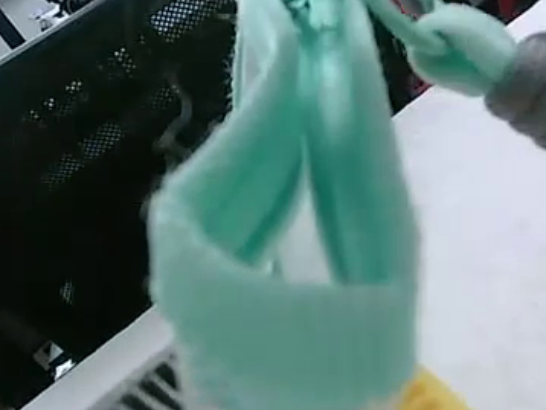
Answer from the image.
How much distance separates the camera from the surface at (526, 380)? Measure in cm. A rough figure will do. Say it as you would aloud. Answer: Twenty-eight centimetres
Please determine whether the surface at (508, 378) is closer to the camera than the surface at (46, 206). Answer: Yes
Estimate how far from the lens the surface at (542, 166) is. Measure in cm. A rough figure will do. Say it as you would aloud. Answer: Thirty-nine centimetres
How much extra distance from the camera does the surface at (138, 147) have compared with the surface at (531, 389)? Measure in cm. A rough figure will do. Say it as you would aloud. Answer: Thirty-three centimetres
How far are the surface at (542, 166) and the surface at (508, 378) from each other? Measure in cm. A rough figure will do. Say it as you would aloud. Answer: Fifteen centimetres
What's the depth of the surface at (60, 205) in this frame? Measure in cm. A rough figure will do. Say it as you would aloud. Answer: Fifty-nine centimetres
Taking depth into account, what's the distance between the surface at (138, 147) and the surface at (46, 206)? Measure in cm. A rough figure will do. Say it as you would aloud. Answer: Nine centimetres
